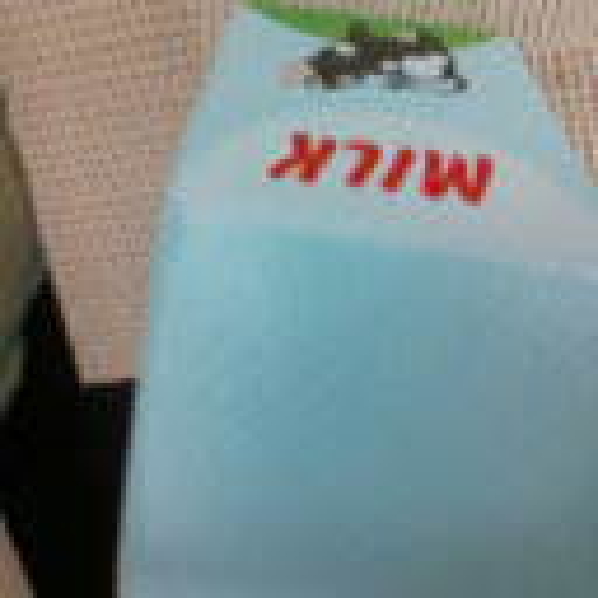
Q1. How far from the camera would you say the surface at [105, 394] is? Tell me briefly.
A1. About 9.3 centimetres.

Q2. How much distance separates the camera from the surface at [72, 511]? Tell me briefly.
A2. Depth: 10.0 centimetres.

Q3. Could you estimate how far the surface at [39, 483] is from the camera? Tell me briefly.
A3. About 9.7 centimetres.

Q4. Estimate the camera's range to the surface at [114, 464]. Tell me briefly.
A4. That's 9.7 centimetres.

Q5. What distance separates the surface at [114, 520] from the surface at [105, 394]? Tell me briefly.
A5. Estimated: 1.9 centimetres.

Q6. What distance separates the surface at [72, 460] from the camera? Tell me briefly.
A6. That's 9.6 centimetres.

